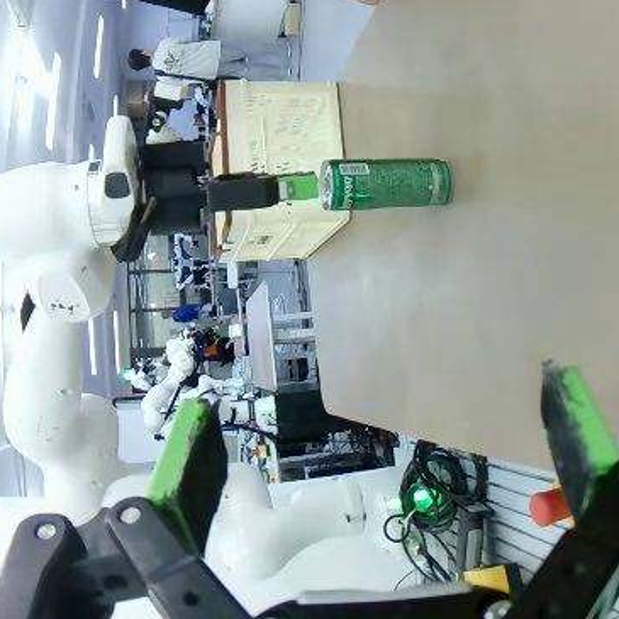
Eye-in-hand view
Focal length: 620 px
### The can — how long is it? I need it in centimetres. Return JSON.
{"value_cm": 13.9}

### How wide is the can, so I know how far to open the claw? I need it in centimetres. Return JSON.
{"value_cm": 4.9}

